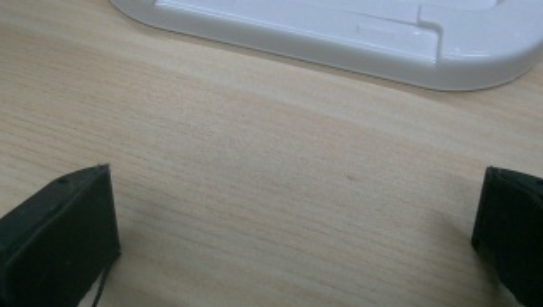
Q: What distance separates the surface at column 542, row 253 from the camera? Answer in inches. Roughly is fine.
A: approximately 3in
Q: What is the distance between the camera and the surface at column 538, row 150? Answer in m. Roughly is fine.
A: approximately 0.11m
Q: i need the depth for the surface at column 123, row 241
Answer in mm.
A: approximately 96mm
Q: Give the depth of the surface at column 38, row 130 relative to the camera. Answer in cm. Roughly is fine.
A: approximately 11cm
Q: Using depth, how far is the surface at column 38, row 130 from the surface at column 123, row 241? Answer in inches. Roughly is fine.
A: approximately 2in
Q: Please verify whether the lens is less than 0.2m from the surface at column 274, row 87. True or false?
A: true
